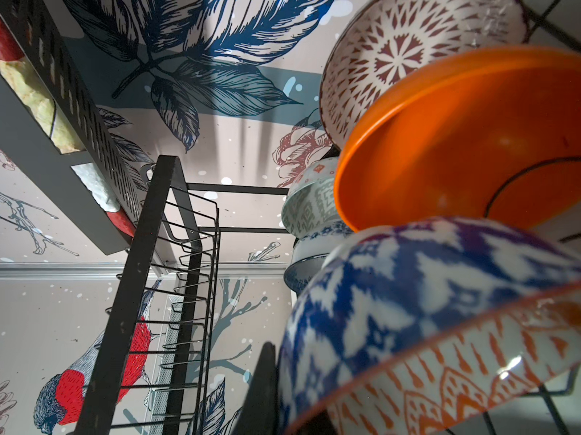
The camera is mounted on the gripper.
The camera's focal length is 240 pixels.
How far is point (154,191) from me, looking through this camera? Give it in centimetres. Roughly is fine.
22 cm
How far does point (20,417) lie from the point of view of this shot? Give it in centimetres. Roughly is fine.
58 cm
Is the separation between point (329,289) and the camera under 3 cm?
no
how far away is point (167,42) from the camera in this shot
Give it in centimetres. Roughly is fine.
30 cm
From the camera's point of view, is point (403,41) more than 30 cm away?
no
